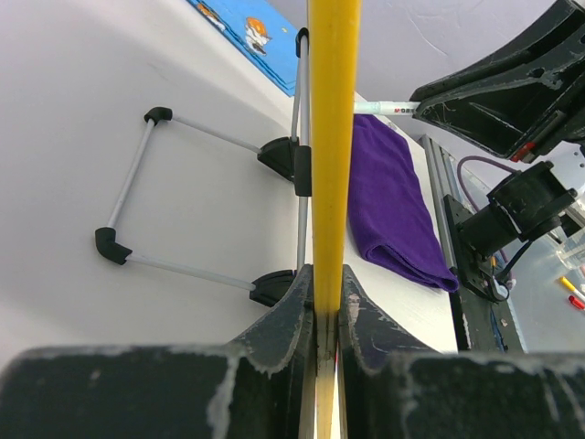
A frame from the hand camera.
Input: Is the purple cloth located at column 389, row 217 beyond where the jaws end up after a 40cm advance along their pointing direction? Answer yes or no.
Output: no
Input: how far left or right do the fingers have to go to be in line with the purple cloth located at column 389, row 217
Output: right: 2.7in
